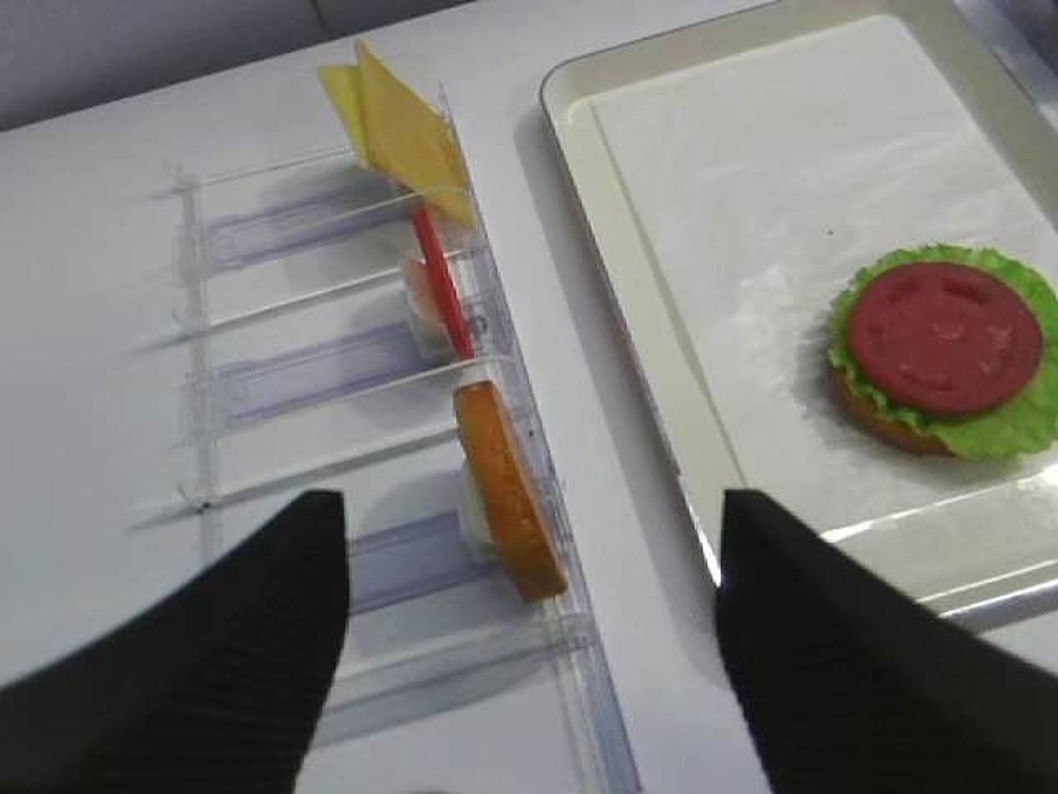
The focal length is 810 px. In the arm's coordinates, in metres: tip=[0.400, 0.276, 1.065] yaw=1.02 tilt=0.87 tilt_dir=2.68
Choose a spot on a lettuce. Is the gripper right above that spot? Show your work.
Lettuce: pixel (1022, 425)
Spot straight below the gripper: (595, 707)
Error right in the image ≈ 0.196 m
Error up in the image ≈ 0.110 m
Image right, in the arm's axes = (cos(yaw), sin(yaw)) = (cos(1.02), sin(1.02)) = (0.523, 0.852)
Image up, in the arm's axes = (-sin(yaw), cos(yaw)) = (-0.852, 0.523)
Move = error right × image right + error up × image up = 0.196 × (0.523, 0.852) + 0.110 × (-0.852, 0.523) = (0.009, 0.225) m
Goal = tip + move = (0.400, 0.276) + (0.009, 0.225) = (0.409, 0.501) m
Length of the move = √(0.009² + 0.225²) = 0.225 m
Lined up (within 0.02 m)? 0.225 ≥ 0.02, so no
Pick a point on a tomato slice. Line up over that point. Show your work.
Tomato slice: pixel (938, 331)
Spot straight below the gripper: (595, 707)
Error right in the image ≈ 0.168 m
Error up in the image ≈ 0.156 m
Image right, in the arm's axes = (cos(yaw), sin(yaw)) = (cos(1.02), sin(1.02)) = (0.523, 0.852)
Image up, in the arm's axes = (-sin(yaw), cos(yaw)) = (-0.852, 0.523)
Move = error right × image right + error up × image up = 0.168 × (0.523, 0.852) + 0.156 × (-0.852, 0.523) = (-0.045, 0.225) m
Goal = tip + move = (0.400, 0.276) + (-0.045, 0.225) = (0.355, 0.501) m
Length of the move = √((-0.045)² + 0.225²) = 0.229 m
Lined up already (within 0.02 m)? 0.229 ≥ 0.02, so no
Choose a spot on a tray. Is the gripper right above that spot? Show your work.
Tray: pixel (757, 149)
Spot straight below the gripper: (595, 707)
Error right in the image ≈ 0.111 m
Error up in the image ≈ 0.301 m
Image right, in the arm's axes = (cos(yaw), sin(yaw)) = (cos(1.02), sin(1.02)) = (0.523, 0.852)
Image up, in the arm's axes = (-sin(yaw), cos(yaw)) = (-0.852, 0.523)
Move = error right × image right + error up × image up = 0.111 × (0.523, 0.852) + 0.301 × (-0.852, 0.523) = (-0.198, 0.252) m
Goal = tip + move = (0.400, 0.276) + (-0.198, 0.252) = (0.202, 0.528) m
Length of the move = √((-0.198)² + 0.252²) = 0.320 m
Lined up (within 0.02 m)? 0.320 ≥ 0.02, so no
